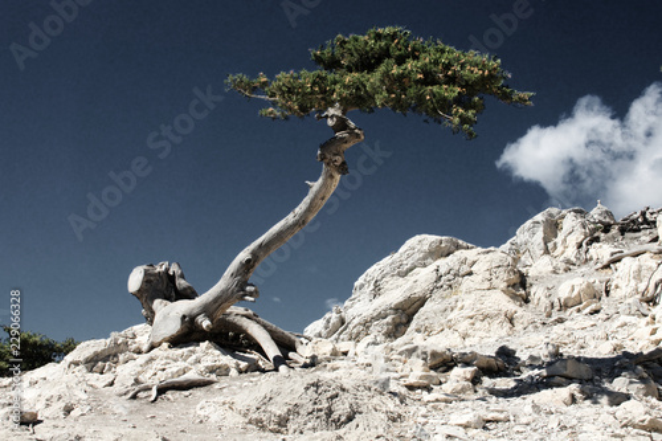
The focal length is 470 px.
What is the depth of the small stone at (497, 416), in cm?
672.3
